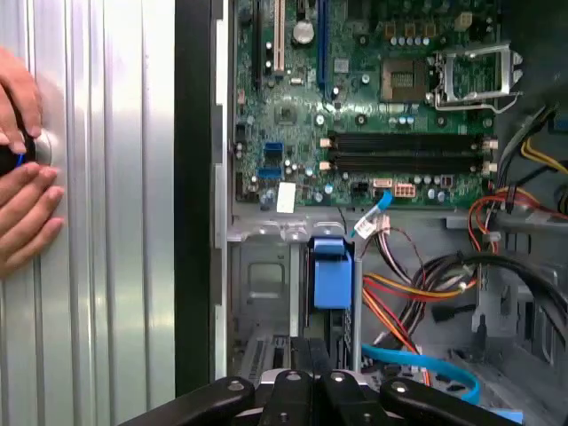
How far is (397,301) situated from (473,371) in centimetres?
8.8

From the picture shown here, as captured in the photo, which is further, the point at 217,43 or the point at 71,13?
the point at 71,13

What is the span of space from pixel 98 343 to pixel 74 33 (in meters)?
0.322

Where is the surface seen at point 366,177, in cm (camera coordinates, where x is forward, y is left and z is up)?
(32.9, -7.7, 3.7)

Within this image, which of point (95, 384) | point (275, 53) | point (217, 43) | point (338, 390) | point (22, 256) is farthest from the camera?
point (95, 384)

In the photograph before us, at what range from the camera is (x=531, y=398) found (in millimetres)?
272

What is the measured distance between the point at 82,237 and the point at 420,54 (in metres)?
0.382

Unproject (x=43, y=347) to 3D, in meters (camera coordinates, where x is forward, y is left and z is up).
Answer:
(0.370, 0.256, -0.138)

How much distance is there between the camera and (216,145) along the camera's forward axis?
0.608ft

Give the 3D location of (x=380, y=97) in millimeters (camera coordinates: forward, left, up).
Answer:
(325, -89, 112)

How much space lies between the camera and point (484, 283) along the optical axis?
0.291 m

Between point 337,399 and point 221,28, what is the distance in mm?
180

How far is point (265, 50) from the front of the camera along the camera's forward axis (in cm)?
32.6

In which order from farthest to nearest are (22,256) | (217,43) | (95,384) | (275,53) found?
1. (95,384)
2. (22,256)
3. (275,53)
4. (217,43)

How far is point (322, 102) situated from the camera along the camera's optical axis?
33.0cm

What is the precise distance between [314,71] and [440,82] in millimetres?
116

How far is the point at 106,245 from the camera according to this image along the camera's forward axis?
0.365 meters

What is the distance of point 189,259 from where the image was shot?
18.3 centimetres

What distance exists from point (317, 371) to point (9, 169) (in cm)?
34.8

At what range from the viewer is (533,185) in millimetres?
336

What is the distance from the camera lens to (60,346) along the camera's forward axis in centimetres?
37.0
